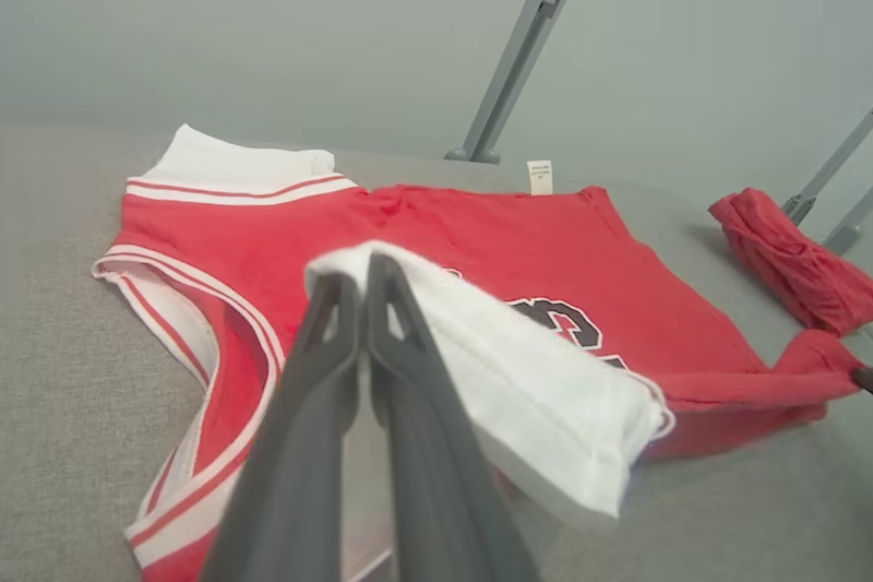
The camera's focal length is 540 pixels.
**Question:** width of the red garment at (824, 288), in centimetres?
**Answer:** 5.5

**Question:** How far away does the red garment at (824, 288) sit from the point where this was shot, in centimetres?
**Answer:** 44.0

